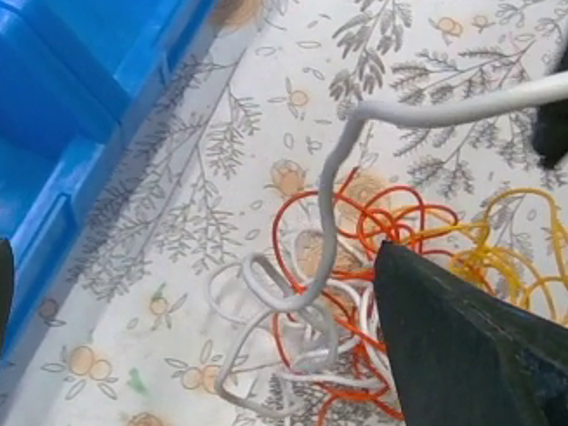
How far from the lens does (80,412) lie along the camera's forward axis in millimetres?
299

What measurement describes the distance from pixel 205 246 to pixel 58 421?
4.11 inches

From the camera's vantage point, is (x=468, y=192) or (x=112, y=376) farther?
(x=468, y=192)

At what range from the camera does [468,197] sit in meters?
0.36

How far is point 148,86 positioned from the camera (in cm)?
30.6

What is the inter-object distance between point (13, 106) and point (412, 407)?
22.9cm

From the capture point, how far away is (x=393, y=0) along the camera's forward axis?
0.39 m

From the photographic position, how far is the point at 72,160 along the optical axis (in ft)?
0.91

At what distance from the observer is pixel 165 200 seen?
337 mm

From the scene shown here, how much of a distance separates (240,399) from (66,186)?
0.402ft

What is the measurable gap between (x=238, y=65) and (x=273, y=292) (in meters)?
0.13

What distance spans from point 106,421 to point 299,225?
0.13 m

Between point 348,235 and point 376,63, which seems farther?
point 376,63

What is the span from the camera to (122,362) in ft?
1.01

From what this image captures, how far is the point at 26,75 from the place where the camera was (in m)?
0.25

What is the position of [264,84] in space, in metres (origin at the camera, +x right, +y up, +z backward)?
(-0.011, 0.069, -0.366)

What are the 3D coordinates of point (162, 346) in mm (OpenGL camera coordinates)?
(-56, -61, -313)

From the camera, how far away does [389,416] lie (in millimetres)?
317

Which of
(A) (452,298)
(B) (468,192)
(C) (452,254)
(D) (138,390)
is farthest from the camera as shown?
(B) (468,192)

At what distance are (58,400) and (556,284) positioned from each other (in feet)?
0.80

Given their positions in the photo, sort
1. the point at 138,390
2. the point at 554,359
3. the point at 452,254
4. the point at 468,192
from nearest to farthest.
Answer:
1. the point at 554,359
2. the point at 138,390
3. the point at 452,254
4. the point at 468,192

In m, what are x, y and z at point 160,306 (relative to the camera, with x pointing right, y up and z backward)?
(-0.058, -0.044, -0.319)

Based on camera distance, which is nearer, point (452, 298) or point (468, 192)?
point (452, 298)
